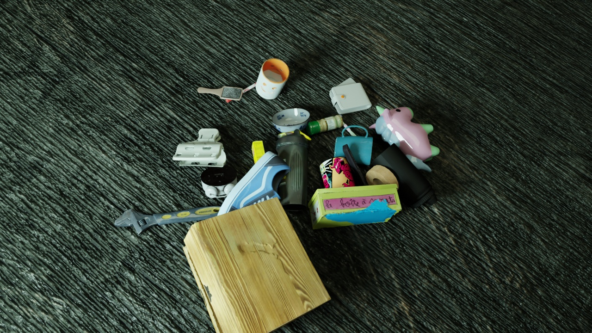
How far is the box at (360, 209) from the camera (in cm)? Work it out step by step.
Edge pixels: (309, 210), (399, 200)
Physical size parallel to the image plane ≈ 24.0 cm
Size in pixels = √((399 − 309)² + (210 − 200)²) = 91 px
Focal length ≈ 420 px
Depth = focal length × physical size ÷ size in pixels = 420 × 24.0 ÷ 91 = 110.8 cm
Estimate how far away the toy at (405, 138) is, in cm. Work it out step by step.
Edge pixels: (376, 106), (436, 155)
Physical size parallel to the image plane ≈ 23.0 cm
Size in pixels = √((436 − 376)² + (155 − 106)²) = 77 px
Depth = focal length × physical size ÷ size in pixels = 420 × 23.0 ÷ 77 = 125.5 cm
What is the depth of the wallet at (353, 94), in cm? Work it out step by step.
Edge pixels: (348, 78), (364, 109)
Physical size parallel to the image plane ≈ 11.2 cm
Size in pixels = √((364 − 348)² + (109 − 78)²) = 35 px
Depth = focal length × physical size ÷ size in pixels = 420 × 11.2 ÷ 35 = 134.4 cm
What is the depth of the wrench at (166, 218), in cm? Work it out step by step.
Edge pixels: (116, 219), (216, 215)
Physical size parallel to the image plane ≈ 25.8 cm
Size in pixels = √((216 − 116)² + (219 − 215)²) = 100 px
Depth = focal length × physical size ÷ size in pixels = 420 × 25.8 ÷ 100 = 108.4 cm
